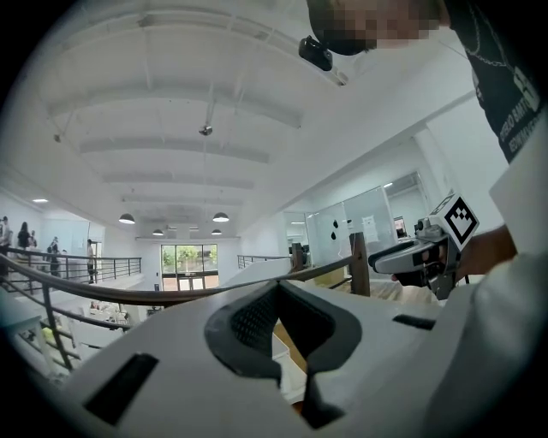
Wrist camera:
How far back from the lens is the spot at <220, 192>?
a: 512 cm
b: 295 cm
a
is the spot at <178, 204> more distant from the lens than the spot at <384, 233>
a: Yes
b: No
a
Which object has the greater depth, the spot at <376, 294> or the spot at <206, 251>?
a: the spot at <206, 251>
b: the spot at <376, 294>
a
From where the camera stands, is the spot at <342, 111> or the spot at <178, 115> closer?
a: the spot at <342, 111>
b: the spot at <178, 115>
a
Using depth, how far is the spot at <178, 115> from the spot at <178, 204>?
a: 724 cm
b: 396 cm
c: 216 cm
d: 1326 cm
b
